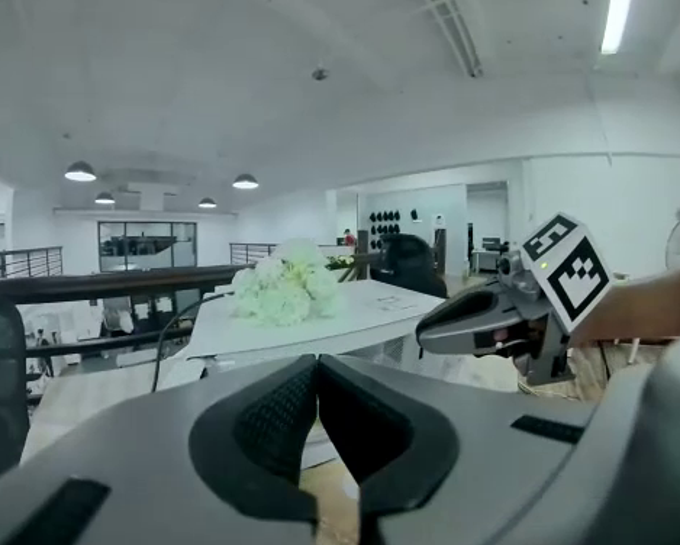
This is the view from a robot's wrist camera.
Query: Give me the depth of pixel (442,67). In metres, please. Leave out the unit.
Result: 2.2
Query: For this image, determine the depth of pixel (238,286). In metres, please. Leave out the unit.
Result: 0.3
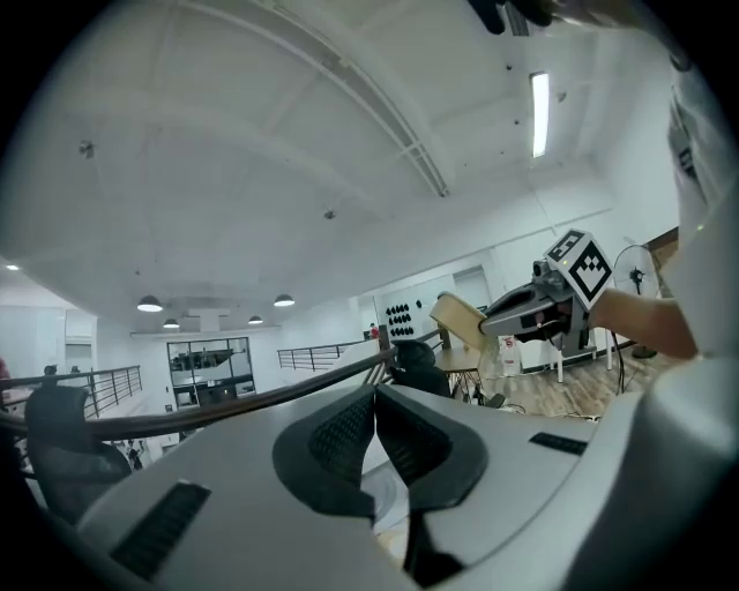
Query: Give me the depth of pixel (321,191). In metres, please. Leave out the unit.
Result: 2.7
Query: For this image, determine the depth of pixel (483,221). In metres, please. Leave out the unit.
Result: 2.7
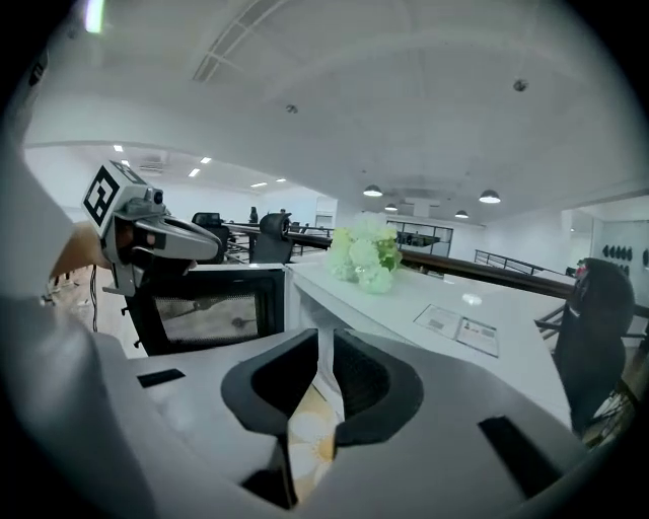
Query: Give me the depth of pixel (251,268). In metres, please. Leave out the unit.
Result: 0.3
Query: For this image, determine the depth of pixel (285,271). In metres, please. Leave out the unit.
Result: 0.3
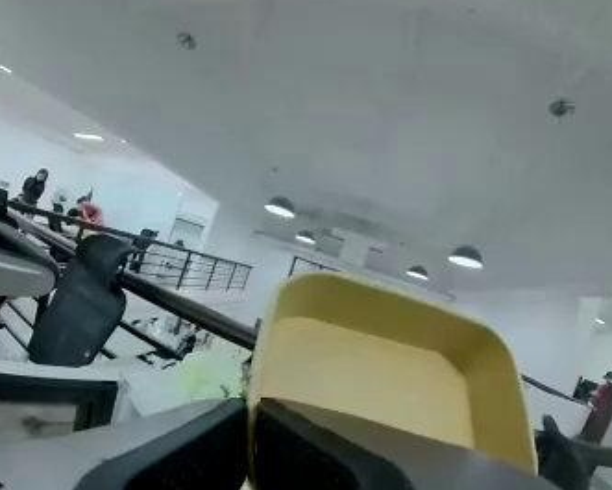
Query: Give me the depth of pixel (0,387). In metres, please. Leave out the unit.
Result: 0.2
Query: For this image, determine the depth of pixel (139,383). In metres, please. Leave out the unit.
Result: 0.4
